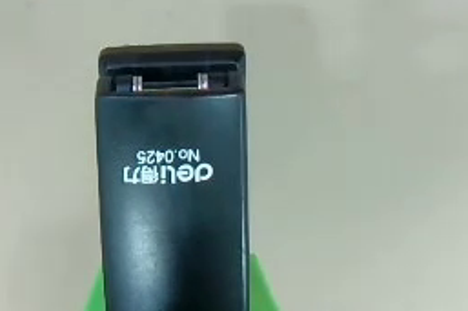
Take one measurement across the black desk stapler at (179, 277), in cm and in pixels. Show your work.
Physical span ~ 2.5 cm
Endpoints: (104, 280), (250, 276)
Apparent span = sqrt((250 - 104)**2 + (280 - 276)**2) = 146 px
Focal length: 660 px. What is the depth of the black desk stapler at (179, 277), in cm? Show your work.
Distance = focal length * physical span / apparent span = 660 * 2.5 / 146 = 11.3 cm
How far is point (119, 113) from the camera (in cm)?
11.2
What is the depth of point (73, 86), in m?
0.294
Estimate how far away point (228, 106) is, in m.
0.112
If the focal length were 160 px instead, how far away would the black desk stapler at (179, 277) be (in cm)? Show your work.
Distance = focal length * physical span / apparent span = 160 * 2.5 / 146 = 2.7 cm
